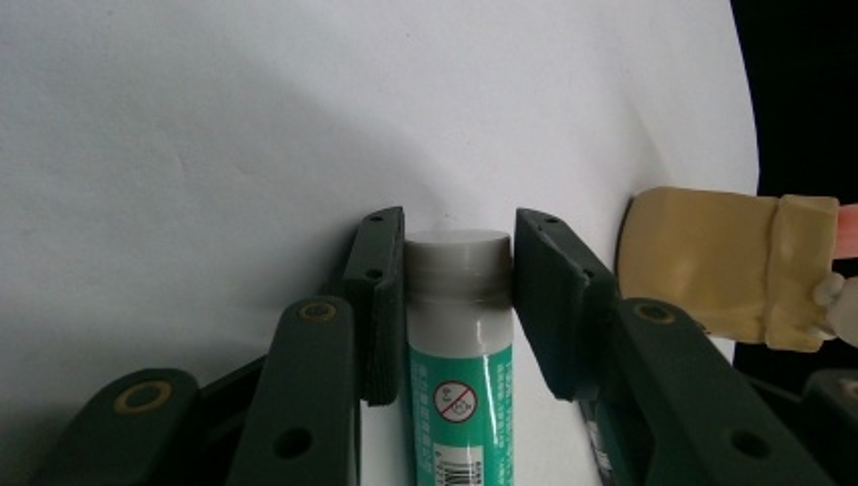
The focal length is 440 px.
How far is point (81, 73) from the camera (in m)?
0.063
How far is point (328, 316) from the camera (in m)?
0.069
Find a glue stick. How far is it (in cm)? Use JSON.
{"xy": [456, 258], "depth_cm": 9.1}
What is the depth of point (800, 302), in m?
0.170
